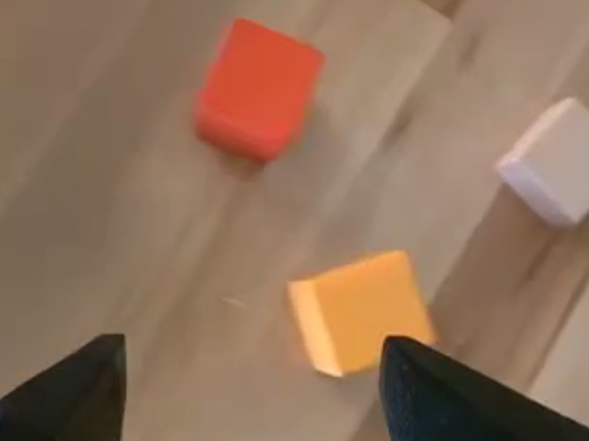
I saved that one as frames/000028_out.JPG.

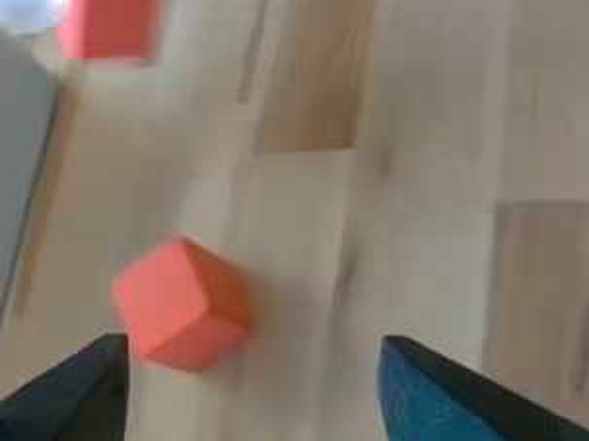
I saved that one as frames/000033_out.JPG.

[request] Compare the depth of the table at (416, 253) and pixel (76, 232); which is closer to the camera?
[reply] The table at (416, 253).
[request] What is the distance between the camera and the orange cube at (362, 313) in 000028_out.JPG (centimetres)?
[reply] Approximately 18.4 centimetres.
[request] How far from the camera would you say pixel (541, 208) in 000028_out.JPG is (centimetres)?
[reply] Approximately 22.7 centimetres.
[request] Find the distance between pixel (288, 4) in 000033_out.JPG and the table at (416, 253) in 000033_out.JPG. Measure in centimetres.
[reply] Approximately 11.5 centimetres.
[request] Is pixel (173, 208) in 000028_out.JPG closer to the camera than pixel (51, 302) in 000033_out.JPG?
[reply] Yes.
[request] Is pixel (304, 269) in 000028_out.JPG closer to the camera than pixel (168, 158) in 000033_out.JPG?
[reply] Yes.
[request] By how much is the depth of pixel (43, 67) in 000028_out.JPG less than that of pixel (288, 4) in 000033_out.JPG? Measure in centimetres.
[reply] 4.6 centimetres.
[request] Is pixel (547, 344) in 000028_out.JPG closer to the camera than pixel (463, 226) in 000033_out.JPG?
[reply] No.
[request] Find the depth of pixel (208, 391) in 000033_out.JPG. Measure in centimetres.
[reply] Approximately 20.5 centimetres.
